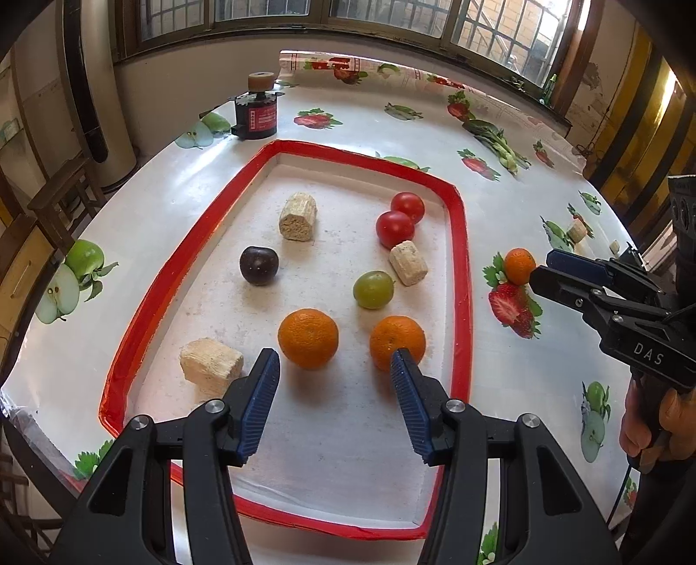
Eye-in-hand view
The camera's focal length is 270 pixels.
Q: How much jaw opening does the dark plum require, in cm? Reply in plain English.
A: 2.7 centimeters wide.
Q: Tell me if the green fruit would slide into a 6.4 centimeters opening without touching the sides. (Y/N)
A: Y
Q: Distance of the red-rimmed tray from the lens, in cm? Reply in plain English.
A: Somewhere near 20.0 centimeters.
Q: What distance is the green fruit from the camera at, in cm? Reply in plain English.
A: About 17.3 centimeters from the camera.
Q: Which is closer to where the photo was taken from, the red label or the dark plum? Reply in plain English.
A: The dark plum is closer to the camera.
